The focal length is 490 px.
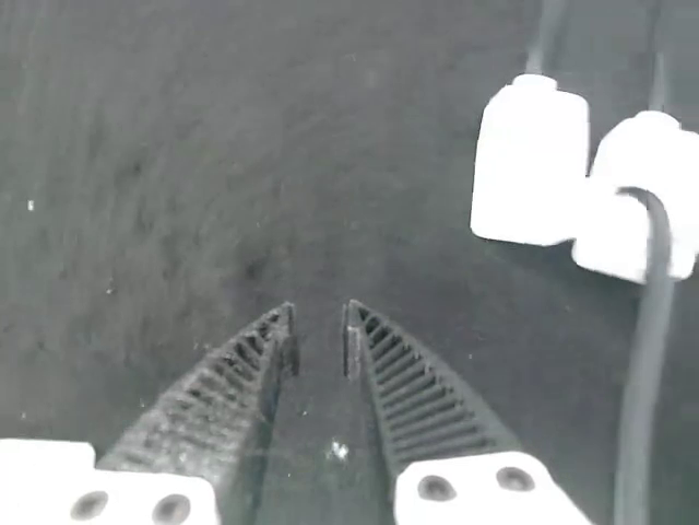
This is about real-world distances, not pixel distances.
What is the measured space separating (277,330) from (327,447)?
0.216ft

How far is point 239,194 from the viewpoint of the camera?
0.180 meters

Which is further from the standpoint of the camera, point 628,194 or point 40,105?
point 40,105

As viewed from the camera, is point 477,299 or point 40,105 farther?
point 40,105

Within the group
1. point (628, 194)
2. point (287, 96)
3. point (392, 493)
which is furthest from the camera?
point (287, 96)

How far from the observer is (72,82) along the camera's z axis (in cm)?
19.0

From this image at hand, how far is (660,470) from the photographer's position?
0.156m

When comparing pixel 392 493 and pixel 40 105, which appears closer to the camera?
pixel 392 493

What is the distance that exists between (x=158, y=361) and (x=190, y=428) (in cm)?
9.3

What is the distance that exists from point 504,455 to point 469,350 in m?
0.087

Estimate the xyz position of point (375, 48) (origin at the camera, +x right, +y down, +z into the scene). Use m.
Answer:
(0.012, -0.077, 0.186)

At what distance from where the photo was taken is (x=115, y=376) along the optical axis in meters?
0.173

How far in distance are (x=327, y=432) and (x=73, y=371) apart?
0.091 meters

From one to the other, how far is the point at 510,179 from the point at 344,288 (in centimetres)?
6.7

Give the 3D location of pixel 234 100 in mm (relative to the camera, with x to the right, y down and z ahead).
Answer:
(-41, -58, 187)

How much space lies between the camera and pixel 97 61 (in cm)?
19.1

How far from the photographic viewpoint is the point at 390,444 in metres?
0.086

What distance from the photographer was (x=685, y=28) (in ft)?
0.585

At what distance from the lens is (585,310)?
16.6 centimetres

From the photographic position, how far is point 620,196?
163 mm

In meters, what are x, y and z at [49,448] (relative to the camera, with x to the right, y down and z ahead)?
(-0.099, 0.065, 0.167)

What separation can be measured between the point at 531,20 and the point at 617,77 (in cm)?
3.7

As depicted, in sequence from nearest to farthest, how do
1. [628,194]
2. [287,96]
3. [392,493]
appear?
[392,493] < [628,194] < [287,96]
